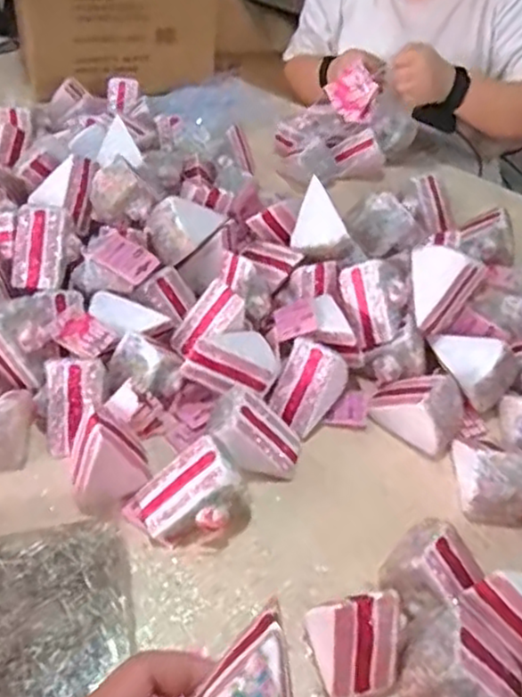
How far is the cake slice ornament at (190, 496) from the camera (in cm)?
59.7
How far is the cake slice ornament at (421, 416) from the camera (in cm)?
69.2
